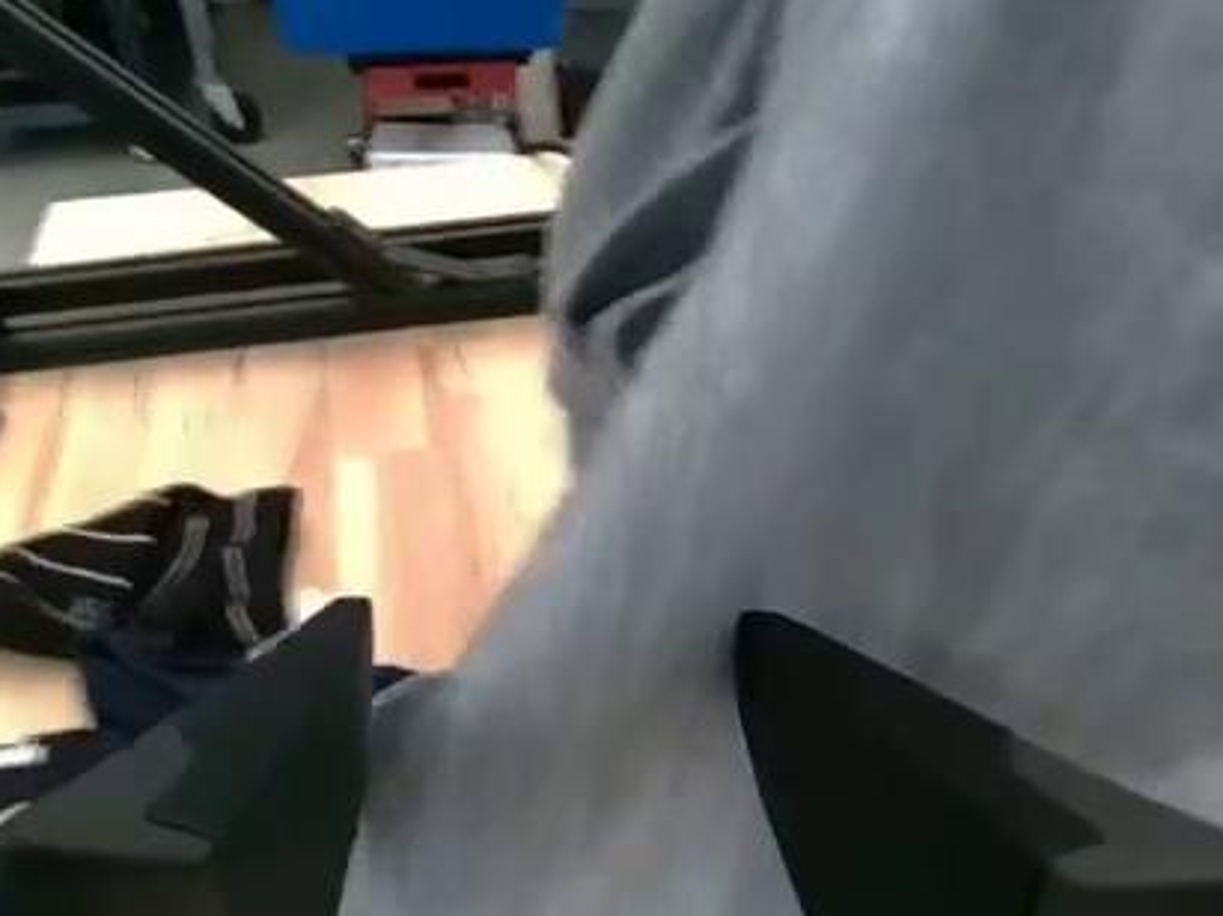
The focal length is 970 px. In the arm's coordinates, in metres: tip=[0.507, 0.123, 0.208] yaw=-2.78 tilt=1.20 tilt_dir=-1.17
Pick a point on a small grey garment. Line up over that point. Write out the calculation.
Small grey garment: at (926, 420)
Going straight down, the gripper lands at: (563, 643)
Error right in the image ≈ 0.040 m
Error up in the image ≈ 0.014 m
Image right, in the arm's axes = (cos(yaw), sin(yaw)) = (cos(-2.78), sin(-2.78)) = (-0.935, -0.354)
Image up, in the arm's axes = (-sin(yaw), cos(yaw)) = (0.354, -0.935)
Move = error right · image right + error up · image up = 0.040 · (-0.935, -0.354) + 0.014 · (0.354, -0.935) = (-0.032, -0.027) m
New position = tip + move = (0.507, 0.123) + (-0.032, -0.027) = (0.475, 0.096) m
Distance to move = √((-0.032)² + (-0.027)²) = 0.042 m
Lined up to begin with (within 0.02 m)? 0.042 ≥ 0.02, so no
